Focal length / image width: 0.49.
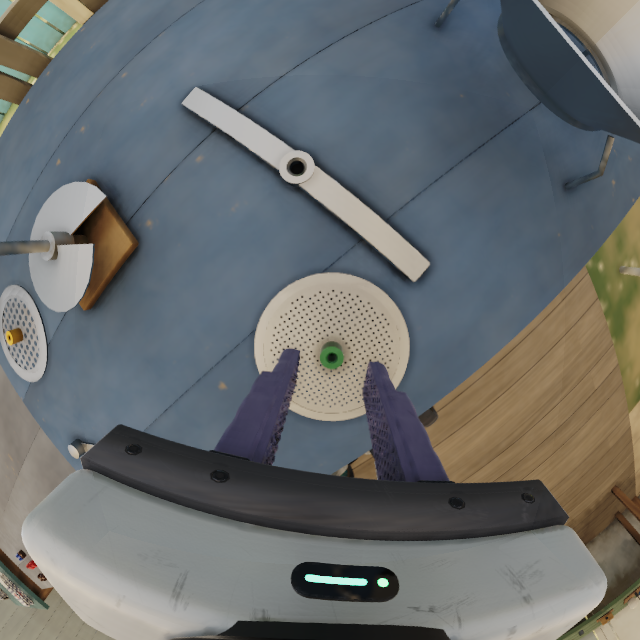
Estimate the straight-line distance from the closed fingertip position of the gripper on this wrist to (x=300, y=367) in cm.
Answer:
5.1

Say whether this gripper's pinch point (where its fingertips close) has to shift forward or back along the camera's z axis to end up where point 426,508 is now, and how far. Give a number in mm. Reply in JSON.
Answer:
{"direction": "back", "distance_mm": 143}

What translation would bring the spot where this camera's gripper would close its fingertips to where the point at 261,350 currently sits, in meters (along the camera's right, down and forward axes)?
(-0.055, -0.010, 0.043)

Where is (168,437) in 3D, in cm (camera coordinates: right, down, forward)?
(-15.3, 11.9, 27.5)

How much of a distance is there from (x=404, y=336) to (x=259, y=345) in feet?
0.380

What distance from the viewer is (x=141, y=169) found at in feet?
0.726

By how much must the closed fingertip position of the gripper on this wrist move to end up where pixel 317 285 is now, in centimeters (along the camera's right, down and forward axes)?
(-1.0, -6.1, 3.1)

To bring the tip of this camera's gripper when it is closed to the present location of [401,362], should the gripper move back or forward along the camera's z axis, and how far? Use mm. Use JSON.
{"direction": "forward", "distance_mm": 40}

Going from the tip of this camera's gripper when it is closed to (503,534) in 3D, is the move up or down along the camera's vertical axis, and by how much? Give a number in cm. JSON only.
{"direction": "down", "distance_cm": 1.7}

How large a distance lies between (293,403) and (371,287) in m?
0.116

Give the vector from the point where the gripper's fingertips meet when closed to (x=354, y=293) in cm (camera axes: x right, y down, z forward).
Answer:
(1.8, -5.5, 3.1)

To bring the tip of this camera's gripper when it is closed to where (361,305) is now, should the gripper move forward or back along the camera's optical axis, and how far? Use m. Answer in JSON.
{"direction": "forward", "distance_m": 0.033}

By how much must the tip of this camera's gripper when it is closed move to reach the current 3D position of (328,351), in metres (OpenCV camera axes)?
(-0.002, -0.011, 0.026)

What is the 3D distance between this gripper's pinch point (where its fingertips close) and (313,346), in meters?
0.045

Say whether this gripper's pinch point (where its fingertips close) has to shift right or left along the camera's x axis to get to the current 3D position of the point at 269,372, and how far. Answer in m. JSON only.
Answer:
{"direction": "left", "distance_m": 0.034}

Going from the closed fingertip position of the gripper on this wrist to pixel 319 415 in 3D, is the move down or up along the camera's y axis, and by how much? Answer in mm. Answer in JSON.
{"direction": "down", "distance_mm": 47}

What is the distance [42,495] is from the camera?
41.1cm

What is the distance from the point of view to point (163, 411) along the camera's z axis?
268 mm

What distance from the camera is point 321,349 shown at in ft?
0.788

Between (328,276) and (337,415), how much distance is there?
0.384 feet
